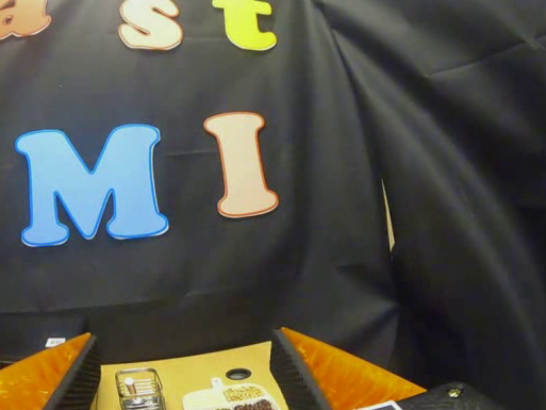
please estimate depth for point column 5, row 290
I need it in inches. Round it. From the viewpoint of this photo, point column 5, row 290 is 22 inches away.
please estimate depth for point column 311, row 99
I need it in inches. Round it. From the viewpoint of this photo, point column 311, row 99 is 38 inches away.
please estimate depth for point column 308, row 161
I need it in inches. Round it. From the viewpoint of this photo, point column 308, row 161 is 37 inches away.
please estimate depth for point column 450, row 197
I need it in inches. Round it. From the viewpoint of this photo, point column 450, row 197 is 33 inches away.
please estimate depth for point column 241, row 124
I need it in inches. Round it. From the viewpoint of this photo, point column 241, row 124 is 34 inches away.
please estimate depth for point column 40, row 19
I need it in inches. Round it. From the viewpoint of this photo, point column 40, row 19 is 26 inches away.
